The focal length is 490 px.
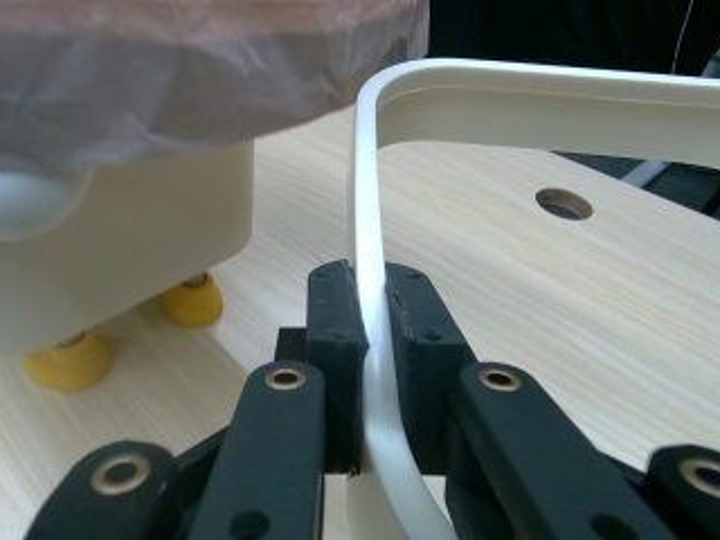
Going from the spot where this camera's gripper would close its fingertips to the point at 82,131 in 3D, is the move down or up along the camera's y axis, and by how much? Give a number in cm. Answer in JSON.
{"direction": "up", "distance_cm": 3.6}

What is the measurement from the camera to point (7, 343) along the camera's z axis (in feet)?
0.596

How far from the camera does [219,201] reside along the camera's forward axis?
8.53 inches

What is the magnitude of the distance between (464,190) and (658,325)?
0.611 ft

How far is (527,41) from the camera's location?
2.039 metres

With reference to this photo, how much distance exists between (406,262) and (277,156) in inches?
6.94

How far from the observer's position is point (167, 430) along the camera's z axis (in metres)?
0.247

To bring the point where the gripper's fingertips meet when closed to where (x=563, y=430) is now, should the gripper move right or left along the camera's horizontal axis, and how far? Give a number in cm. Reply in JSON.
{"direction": "right", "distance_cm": 2.5}

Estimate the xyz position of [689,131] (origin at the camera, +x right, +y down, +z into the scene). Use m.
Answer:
(0.130, -0.055, 0.204)

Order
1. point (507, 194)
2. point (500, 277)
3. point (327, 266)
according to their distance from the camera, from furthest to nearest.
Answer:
point (507, 194) → point (500, 277) → point (327, 266)

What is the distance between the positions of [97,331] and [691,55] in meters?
2.225

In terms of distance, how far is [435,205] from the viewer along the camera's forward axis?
42.9 centimetres

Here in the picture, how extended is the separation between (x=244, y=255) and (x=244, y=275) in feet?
0.071

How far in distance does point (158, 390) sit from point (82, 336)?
0.164ft

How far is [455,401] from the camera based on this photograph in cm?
7.3

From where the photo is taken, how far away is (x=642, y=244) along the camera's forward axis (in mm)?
421

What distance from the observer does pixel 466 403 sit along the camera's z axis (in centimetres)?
6.9

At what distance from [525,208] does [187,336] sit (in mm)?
306

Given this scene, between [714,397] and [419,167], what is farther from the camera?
[419,167]

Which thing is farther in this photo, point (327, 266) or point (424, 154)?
point (424, 154)

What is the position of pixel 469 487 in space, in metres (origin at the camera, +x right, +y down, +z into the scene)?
(0.015, 0.030, 0.070)

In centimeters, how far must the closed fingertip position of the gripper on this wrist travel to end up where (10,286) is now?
13.6

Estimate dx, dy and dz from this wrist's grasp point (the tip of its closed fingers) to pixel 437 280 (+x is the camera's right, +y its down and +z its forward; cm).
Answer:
(5.5, 0.1, 24.5)

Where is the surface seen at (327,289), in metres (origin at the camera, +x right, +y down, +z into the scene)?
(-0.006, 0.004, 0.094)

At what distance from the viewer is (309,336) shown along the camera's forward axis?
7.7 cm

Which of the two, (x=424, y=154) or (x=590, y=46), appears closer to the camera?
(x=424, y=154)

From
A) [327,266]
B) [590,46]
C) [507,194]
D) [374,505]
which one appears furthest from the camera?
[590,46]
